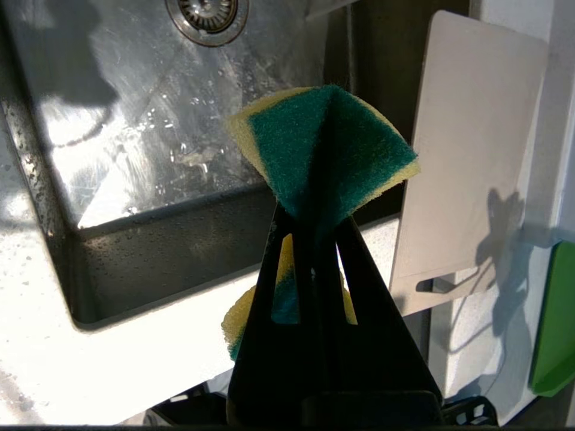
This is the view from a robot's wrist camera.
What distance is the spot at pixel (184,151) from the camera at, in meters? Return JSON. Answer: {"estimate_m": 0.536}
Is the spot at pixel (294,70) further back in the scene than the spot at pixel (82,331)? Return JSON. Answer: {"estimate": true}
What is the distance between the camera and the spot at pixel (435,269), in meters? Return JSON. Answer: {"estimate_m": 0.539}
For this image, determine the depth of the spot at pixel (419,239). Use meters. Return JSON. Answer: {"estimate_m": 0.502}
